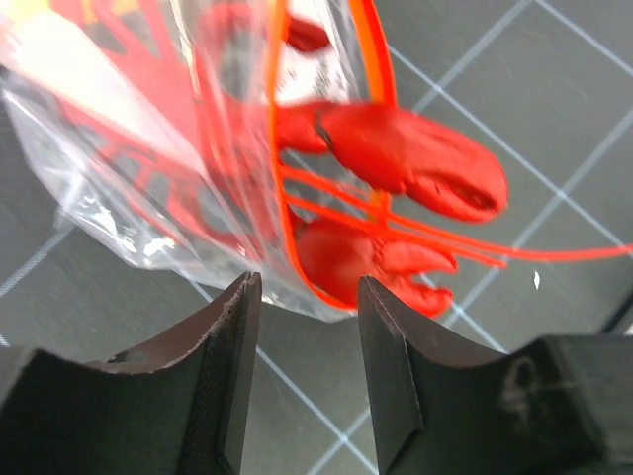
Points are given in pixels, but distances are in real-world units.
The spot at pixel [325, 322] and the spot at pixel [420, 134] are 129 millimetres apart.
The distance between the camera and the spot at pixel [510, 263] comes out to 245 millimetres.
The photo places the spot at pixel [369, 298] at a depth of 118 millimetres.
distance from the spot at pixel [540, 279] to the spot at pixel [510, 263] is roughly 21 millimetres
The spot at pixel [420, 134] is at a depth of 157 millimetres.
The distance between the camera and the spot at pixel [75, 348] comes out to 238 millimetres.
